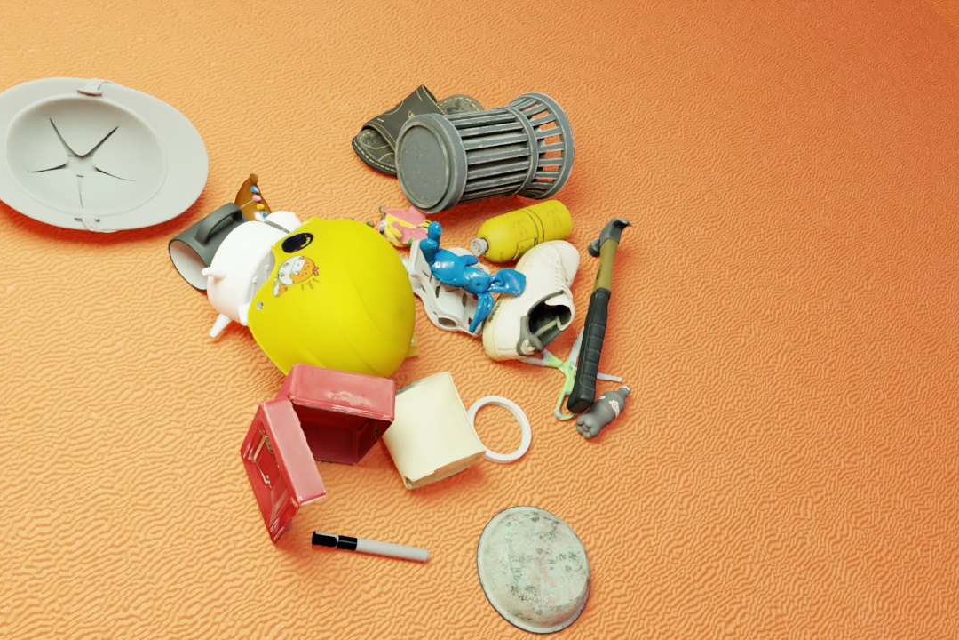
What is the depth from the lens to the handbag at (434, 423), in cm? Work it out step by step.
Opposite edges: (406, 386), (449, 476)
True span across the view ≈ 12.5 cm
Span in pixels = √((449 − 406)² + (476 − 386)²) = 100 px
Focal length ≈ 810 px
Distance from the camera = focal length × true span / span in pixels = 810 × 12.5 / 100 = 101.2 cm
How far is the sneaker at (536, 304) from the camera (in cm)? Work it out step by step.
Opposite edges: (565, 240), (500, 361)
True span across the view ≈ 19.5 cm
Span in pixels = √((565 − 500)² + (361 − 240)²) = 137 px
Distance from the camera = focal length × true span / span in pixels = 810 × 19.5 / 137 = 115.3 cm
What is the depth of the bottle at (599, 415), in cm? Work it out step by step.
Opposite edges: (579, 433), (629, 388)
True span across the view ≈ 9.5 cm
Span in pixels = √((629 − 579)² + (433 − 388)²) = 67 px
Distance from the camera = focal length × true span / span in pixels = 810 × 9.5 / 67 = 114.9 cm
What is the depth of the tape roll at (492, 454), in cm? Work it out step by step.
Opposite edges: (488, 395), (515, 461)
True span across the view ≈ 9.5 cm
Span in pixels = √((515 − 488)² + (461 − 395)²) = 71 px
Distance from the camera = focal length × true span / span in pixels = 810 × 9.5 / 71 = 108.4 cm
